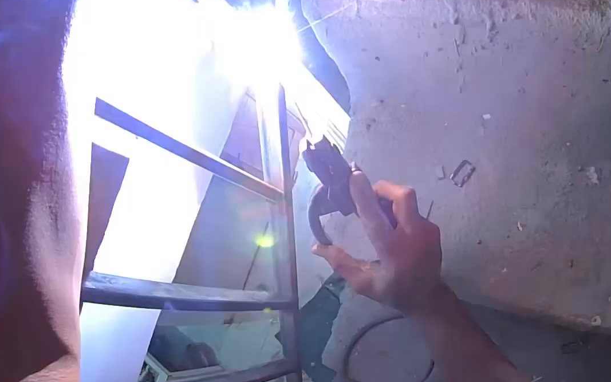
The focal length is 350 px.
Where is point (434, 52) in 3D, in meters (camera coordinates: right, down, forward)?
(0.148, -0.149, 0.352)

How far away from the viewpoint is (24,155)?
0.10m

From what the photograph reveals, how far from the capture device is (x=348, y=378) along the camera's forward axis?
0.66 metres

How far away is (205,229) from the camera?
0.58m

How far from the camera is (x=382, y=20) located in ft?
1.10

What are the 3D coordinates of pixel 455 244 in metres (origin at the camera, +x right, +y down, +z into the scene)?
(0.193, 0.073, 0.421)

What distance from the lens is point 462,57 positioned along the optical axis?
0.34 m

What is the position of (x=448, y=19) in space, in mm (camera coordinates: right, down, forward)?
(145, -160, 293)

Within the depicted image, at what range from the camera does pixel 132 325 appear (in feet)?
1.79

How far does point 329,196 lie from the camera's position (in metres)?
0.32

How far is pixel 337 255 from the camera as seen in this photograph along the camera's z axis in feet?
1.18

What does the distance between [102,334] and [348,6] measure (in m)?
0.64

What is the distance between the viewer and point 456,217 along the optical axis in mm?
429
